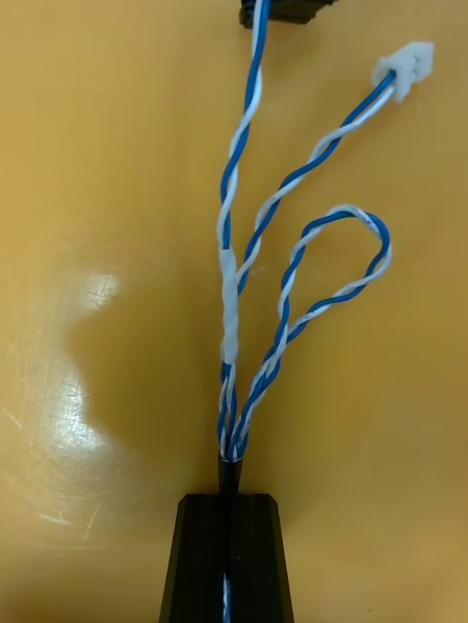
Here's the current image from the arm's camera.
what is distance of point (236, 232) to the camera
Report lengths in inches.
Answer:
It's about 2.9 in away.
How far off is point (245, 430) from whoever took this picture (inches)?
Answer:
Point (245, 430) sits about 3.4 in away.
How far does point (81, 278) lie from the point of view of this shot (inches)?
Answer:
Point (81, 278) sits about 3.1 in away.
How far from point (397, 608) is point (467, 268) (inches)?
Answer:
My estimate is 3.8 in.
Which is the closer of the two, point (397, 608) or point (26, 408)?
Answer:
It's point (26, 408).
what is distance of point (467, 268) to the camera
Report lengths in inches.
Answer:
Approximately 3.0 in.
